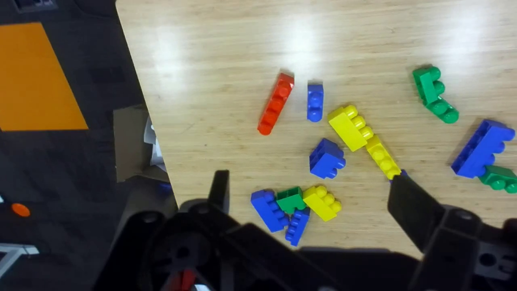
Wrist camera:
larger object among the yellow block at column 320, row 201 and the chunky blue brick at column 485, row 144? Tell me briefly.
=> bigger is the chunky blue brick
the yellow block at column 320, row 201 how wide
I need it in centimetres. Tell me briefly.
=> Just about 6.3cm.
What depth does the camera see the yellow block at column 320, row 201 at in centimetres? Tell me briefly.
=> Somewhere near 76.0cm.
I want to know how far the chunky blue brick at column 485, row 144 is from the camera. I need it in centimetres. Tell me briefly.
=> It's 60.9cm away.
